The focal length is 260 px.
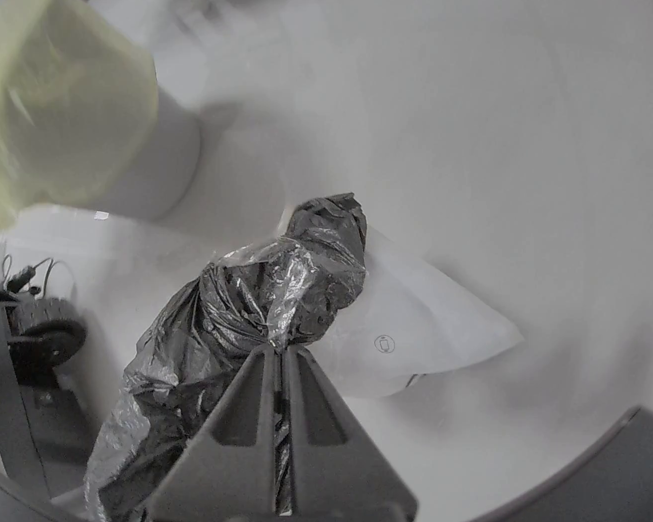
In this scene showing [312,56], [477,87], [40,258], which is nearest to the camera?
[477,87]

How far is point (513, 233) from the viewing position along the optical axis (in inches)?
8.45

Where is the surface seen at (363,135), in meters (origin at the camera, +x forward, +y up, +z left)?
(0.244, 0.124, -0.041)

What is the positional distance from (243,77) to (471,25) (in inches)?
11.80

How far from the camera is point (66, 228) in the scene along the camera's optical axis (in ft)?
1.239

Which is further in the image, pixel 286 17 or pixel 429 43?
pixel 286 17

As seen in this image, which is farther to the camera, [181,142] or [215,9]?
[215,9]

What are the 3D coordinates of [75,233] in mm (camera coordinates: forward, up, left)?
(365, 34, 493)

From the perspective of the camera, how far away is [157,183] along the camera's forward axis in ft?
0.810

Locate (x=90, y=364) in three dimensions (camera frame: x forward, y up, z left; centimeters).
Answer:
(33.7, -21.0, 40.5)

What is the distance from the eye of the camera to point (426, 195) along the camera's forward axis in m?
0.232

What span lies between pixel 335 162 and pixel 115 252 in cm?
36.5

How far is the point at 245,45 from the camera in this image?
0.279 meters

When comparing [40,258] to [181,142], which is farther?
[40,258]

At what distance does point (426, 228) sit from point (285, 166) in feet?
0.515

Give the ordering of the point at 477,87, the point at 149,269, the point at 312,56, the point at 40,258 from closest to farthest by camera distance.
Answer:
the point at 477,87 < the point at 312,56 < the point at 149,269 < the point at 40,258

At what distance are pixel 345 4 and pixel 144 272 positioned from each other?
47.0 cm

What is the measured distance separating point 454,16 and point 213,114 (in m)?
0.339

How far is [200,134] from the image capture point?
11.53 inches

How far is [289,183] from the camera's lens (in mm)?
262

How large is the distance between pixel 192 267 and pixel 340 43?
13.17 inches

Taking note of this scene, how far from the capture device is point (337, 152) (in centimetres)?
25.0

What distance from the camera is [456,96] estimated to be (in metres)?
0.222
